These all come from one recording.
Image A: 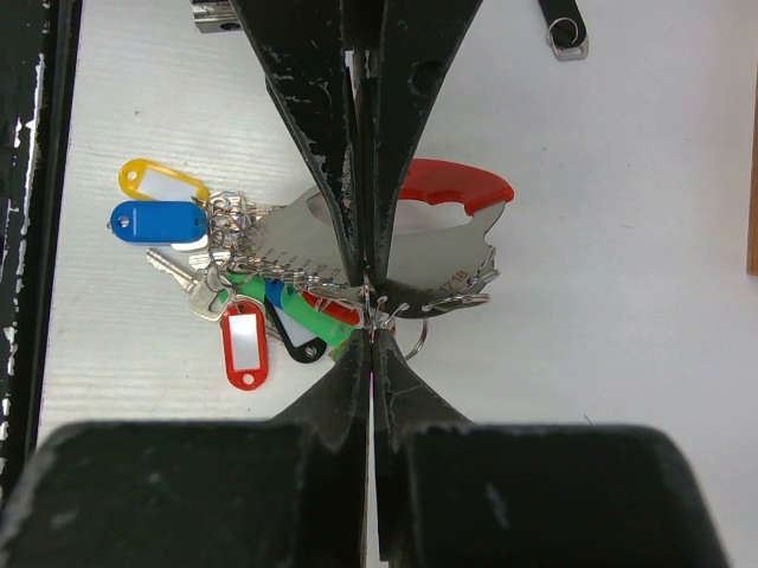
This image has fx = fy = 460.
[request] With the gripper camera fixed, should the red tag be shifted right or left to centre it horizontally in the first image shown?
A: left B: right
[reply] B
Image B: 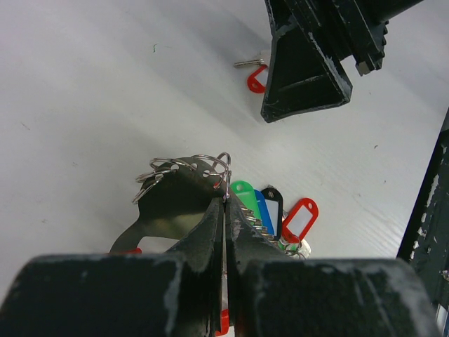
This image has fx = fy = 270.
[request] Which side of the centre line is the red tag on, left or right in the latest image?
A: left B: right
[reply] B
